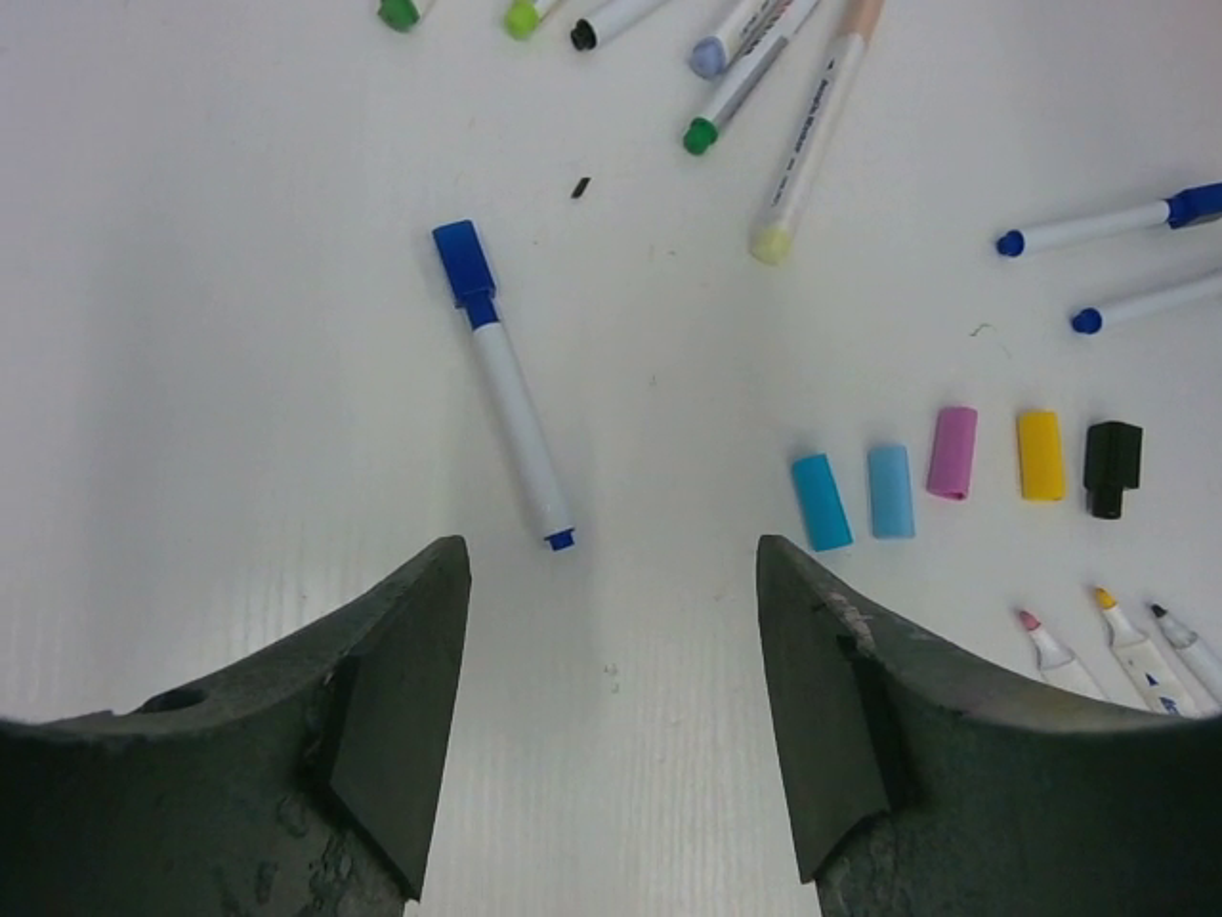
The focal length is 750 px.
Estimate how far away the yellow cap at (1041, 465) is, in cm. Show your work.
Physical size ≈ 3.1 cm
Opposite edges: (1038, 410), (1044, 500)
Apparent size = √((1044 − 1038)² + (500 − 410)²) = 90 px
Depth = focal length × physical size / apparent size = 750 × 3.1 / 90 = 25.8 cm
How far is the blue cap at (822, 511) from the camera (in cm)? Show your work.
Physical size ≈ 3.0 cm
Opposite edges: (807, 457), (833, 548)
Apparent size = √((833 − 807)² + (548 − 457)²) = 95 px
Depth = focal length × physical size / apparent size = 750 × 3.0 / 95 = 23.7 cm
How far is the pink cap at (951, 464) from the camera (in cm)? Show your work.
Physical size ≈ 3.1 cm
Opposite edges: (946, 497), (960, 408)
Apparent size = √((960 − 946)² + (497 − 408)²) = 90 px
Depth = focal length × physical size / apparent size = 750 × 3.1 / 90 = 25.8 cm
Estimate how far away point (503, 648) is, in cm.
21.8
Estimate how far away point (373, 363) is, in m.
0.225
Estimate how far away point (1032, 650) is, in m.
0.248
